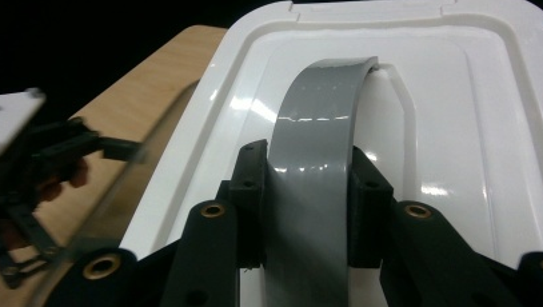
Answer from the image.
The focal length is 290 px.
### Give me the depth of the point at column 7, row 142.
18.7 centimeters.

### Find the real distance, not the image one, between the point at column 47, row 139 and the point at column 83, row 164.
3.7 centimeters.

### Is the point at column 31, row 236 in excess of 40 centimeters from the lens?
No.

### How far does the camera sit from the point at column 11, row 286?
18.0 centimeters.

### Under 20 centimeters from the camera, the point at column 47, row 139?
No.

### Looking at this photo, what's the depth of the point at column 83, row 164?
26.7 centimeters.

